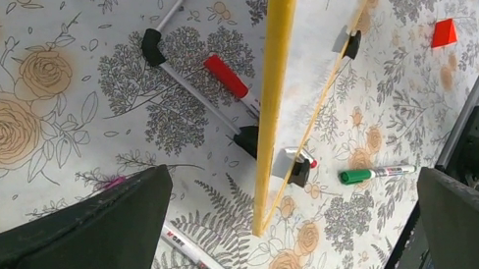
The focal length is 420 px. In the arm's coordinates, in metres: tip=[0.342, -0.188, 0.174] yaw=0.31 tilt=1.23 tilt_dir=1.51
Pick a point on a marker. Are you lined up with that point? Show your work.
Marker: at (175, 238)
Going straight down, the gripper lands at: (108, 189)
Offset right in the picture ≈ 0.044 m
Offset up in the picture ≈ -0.030 m
Picture right, in the arm's axes = (cos(yaw), sin(yaw)) = (cos(0.31), sin(0.31)) = (0.952, 0.305)
Picture up, in the arm's axes = (-sin(yaw), cos(yaw)) = (-0.305, 0.952)
Move = offset right · picture right + offset up · picture up = 0.044 · (0.952, 0.305) + (-0.030) · (-0.305, 0.952) = (0.051, -0.015) m
New position = tip + move = (0.342, -0.188) + (0.051, -0.015) = (0.393, -0.203) m
Length of the move = √(0.051² + (-0.015)²) = 0.053 m
Lined up (within 0.02 m)? 0.053 ≥ 0.02, so no
